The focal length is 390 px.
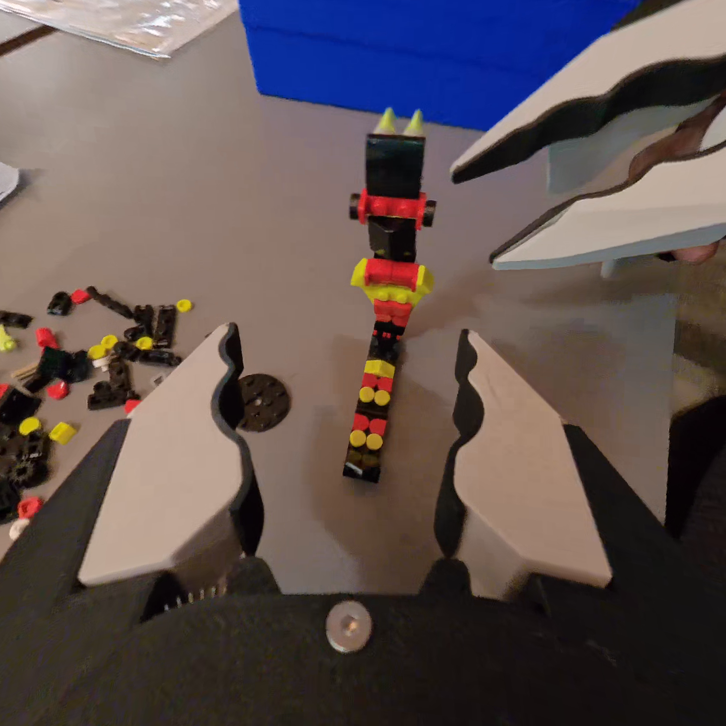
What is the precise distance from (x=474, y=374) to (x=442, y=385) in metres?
0.113

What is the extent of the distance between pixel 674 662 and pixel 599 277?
0.270 meters

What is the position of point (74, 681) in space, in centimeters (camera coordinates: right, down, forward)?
(-3.6, 4.0, 4.7)

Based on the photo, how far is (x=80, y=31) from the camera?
1.189 ft

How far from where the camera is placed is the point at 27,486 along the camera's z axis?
0.547ft

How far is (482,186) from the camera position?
0.308 m

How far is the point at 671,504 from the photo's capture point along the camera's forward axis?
20.2cm

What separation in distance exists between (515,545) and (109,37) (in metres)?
0.521

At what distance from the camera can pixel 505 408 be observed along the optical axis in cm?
9.4

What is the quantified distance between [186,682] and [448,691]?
0.030m

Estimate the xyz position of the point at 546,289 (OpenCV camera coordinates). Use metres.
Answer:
(0.122, -0.049, 0.260)

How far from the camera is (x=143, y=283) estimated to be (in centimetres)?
23.1

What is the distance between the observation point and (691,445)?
8.44 inches

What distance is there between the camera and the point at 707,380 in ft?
3.666

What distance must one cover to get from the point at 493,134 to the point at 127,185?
0.258 meters

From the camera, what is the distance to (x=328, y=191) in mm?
288

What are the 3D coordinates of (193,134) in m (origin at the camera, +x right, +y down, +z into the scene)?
(-0.135, -0.182, 0.305)

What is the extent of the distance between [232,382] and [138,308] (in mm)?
151
